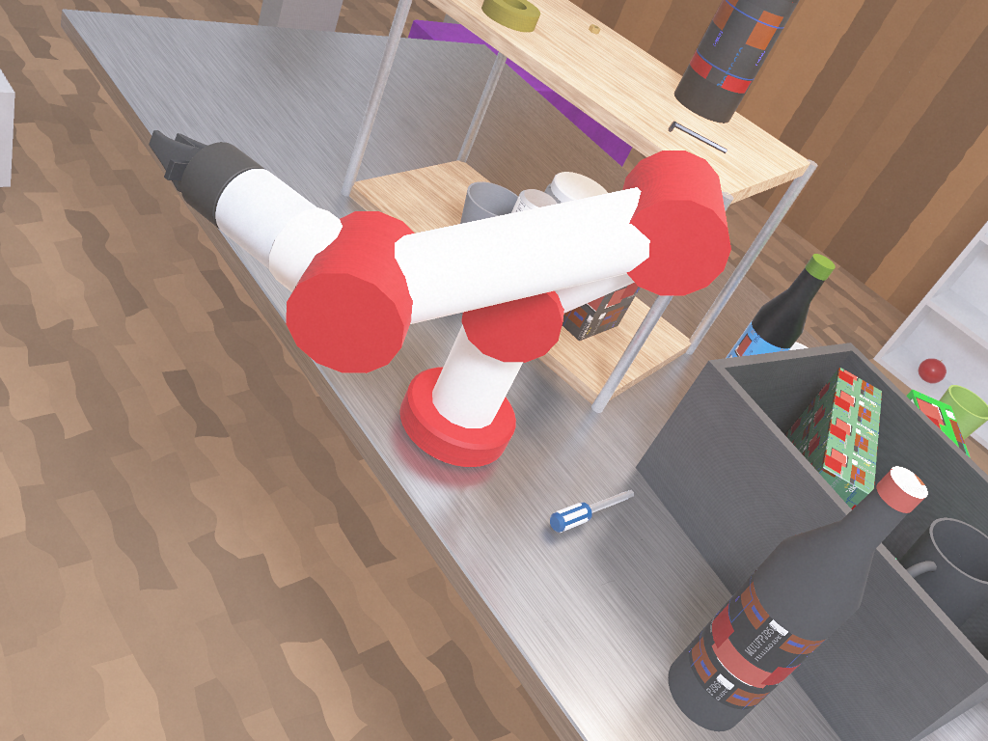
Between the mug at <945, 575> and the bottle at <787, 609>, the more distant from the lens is the mug.
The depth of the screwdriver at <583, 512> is 0.93 m.
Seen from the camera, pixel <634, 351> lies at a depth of 1.04 m.
